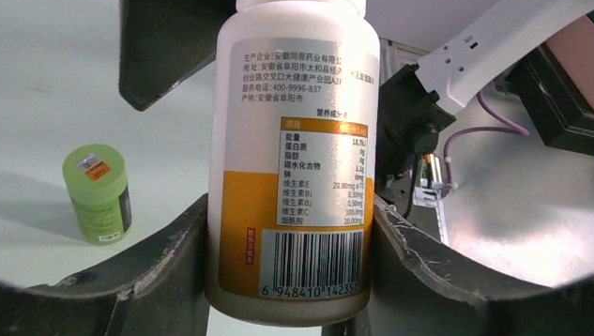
Q: For this image, is the spot at pixel (581, 125) less than 90 centimetres away from the camera?
[A] No
[B] Yes
A: B
Q: Depth estimate for the spot at pixel (431, 299), please.
[A] 1 centimetre
[B] 2 centimetres
[C] 8 centimetres
[D] 3 centimetres
A: C
Q: which is nearer, the spot at pixel (475, 171) or the spot at pixel (144, 316)
[A] the spot at pixel (475, 171)
[B] the spot at pixel (144, 316)
A: B
